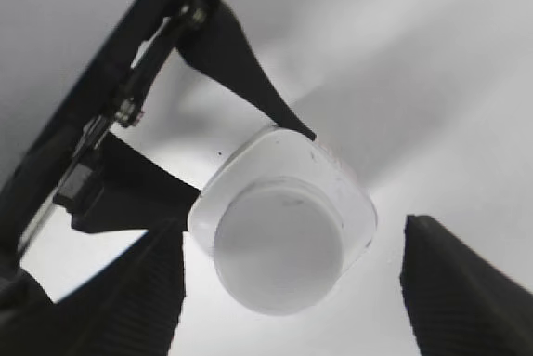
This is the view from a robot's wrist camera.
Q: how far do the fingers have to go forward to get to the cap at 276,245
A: ~13 mm
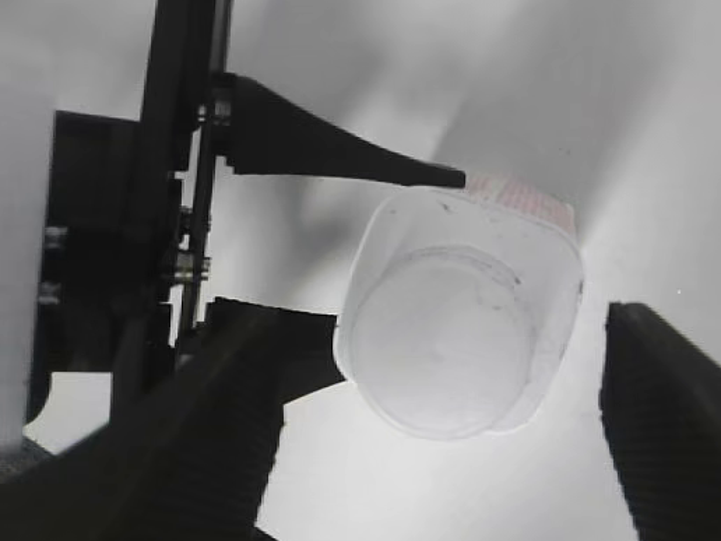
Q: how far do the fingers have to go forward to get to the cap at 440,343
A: ~23 mm
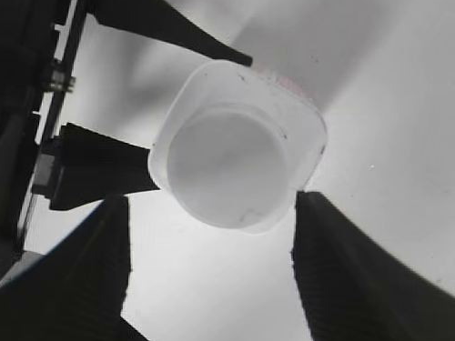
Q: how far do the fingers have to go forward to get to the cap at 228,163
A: ~21 mm
